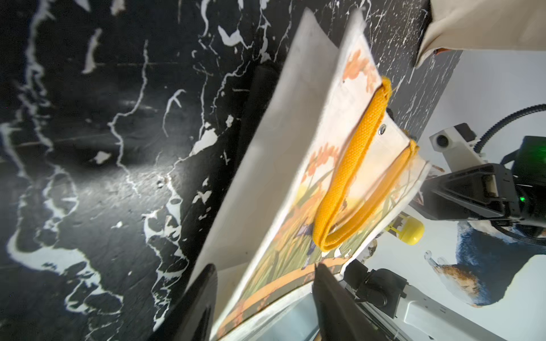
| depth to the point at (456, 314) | 380 mm |
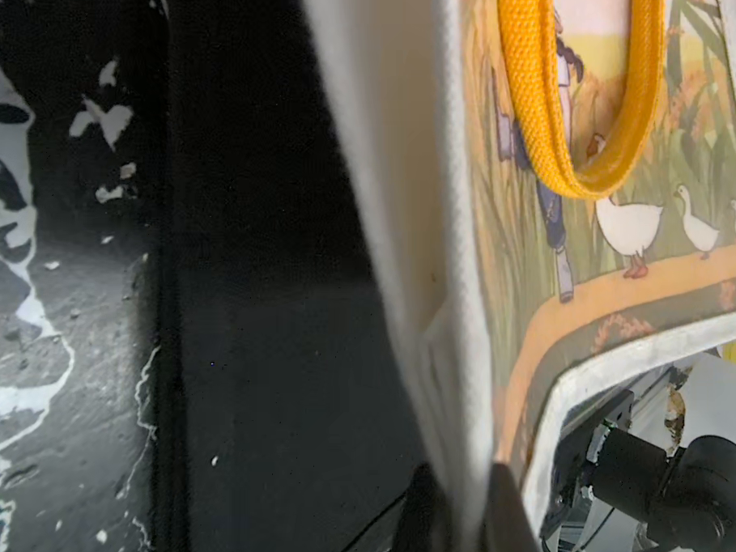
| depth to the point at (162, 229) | 176 mm |
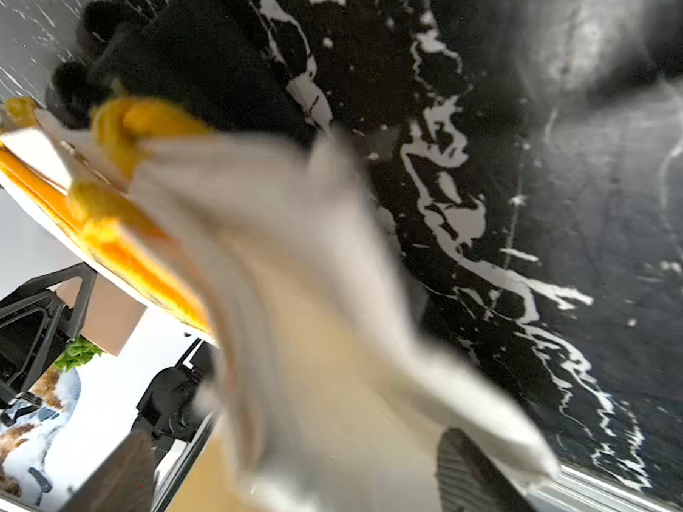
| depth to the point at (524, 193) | 116 mm |
